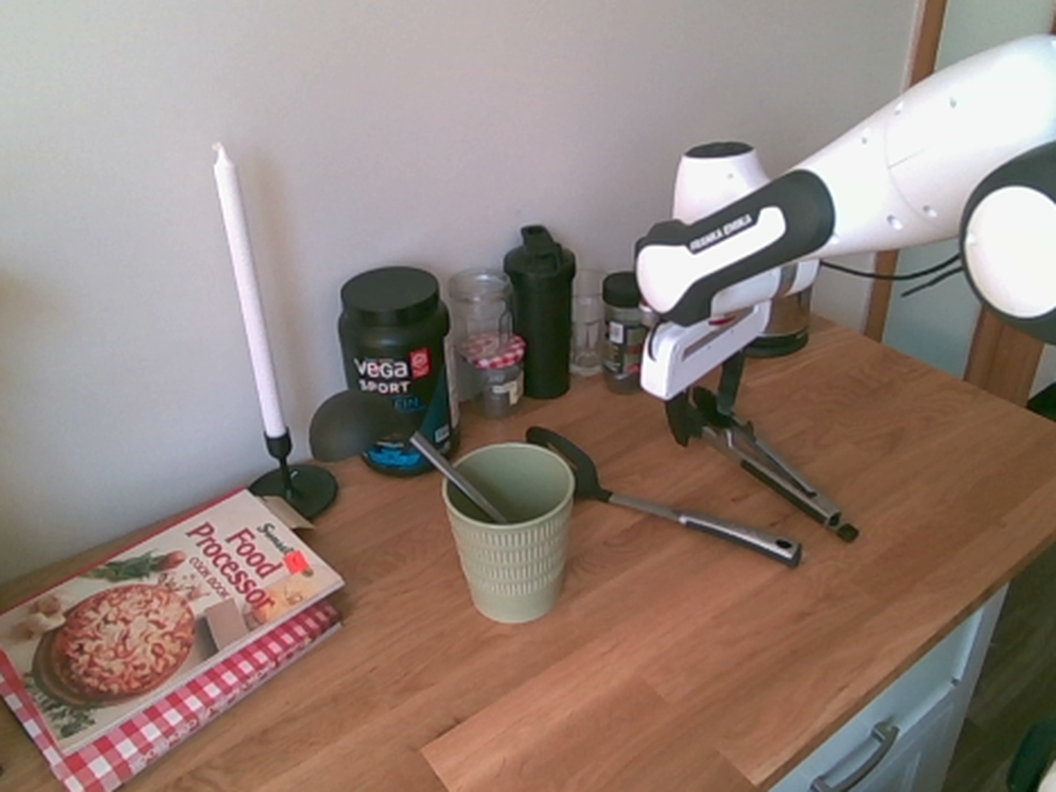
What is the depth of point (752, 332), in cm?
103.9
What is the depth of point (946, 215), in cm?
58.5
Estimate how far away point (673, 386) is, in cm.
95.9
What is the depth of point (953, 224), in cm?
59.3
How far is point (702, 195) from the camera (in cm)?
87.7
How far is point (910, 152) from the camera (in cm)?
57.7
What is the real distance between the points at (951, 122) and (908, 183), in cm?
5.2
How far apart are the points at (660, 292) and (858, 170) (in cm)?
22.8
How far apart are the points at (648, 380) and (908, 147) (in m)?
0.431
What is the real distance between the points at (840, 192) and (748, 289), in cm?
18.8
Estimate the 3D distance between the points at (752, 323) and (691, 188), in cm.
21.9
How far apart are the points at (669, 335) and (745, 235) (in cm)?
24.4
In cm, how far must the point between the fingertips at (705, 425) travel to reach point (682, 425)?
6.5
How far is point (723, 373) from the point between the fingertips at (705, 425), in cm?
6.6
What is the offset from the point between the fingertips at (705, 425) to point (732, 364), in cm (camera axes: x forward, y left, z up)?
-2.0, -2.8, 7.3
